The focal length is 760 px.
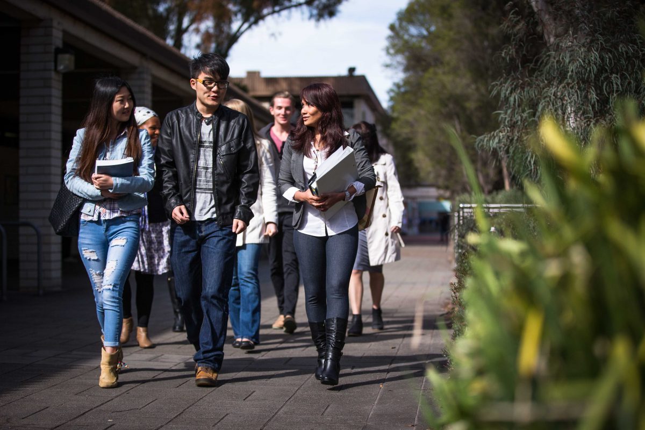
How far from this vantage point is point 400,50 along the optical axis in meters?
32.8

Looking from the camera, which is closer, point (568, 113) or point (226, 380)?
point (226, 380)

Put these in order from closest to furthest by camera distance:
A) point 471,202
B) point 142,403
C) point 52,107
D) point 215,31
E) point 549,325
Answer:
1. point 549,325
2. point 142,403
3. point 471,202
4. point 52,107
5. point 215,31

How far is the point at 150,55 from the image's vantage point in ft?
47.1

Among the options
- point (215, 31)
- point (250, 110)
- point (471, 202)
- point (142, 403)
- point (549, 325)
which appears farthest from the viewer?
point (215, 31)

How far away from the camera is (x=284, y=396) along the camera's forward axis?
4637 millimetres

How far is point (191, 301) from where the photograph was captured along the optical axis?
5.12 meters

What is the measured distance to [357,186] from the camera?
16.6ft

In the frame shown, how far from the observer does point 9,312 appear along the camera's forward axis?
872 centimetres

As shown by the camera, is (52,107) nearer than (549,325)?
No

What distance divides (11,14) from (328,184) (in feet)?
25.4

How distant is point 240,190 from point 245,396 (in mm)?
1368

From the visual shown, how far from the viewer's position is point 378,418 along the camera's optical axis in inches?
162

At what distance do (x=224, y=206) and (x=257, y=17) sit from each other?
97.3 feet

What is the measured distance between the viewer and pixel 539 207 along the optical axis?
1.99m

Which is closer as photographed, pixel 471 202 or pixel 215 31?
pixel 471 202

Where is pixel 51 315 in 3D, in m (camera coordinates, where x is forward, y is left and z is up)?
(8.52, 3.02, -1.12)

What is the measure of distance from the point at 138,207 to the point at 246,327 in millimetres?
1771

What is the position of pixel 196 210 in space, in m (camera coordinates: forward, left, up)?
(5.05, 0.83, 0.03)

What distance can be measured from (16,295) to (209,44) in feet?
73.9

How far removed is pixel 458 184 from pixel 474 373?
31.4 m

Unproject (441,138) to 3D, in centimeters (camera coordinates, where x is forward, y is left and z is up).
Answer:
(2927, -454, 293)

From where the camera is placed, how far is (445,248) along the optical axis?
112 feet
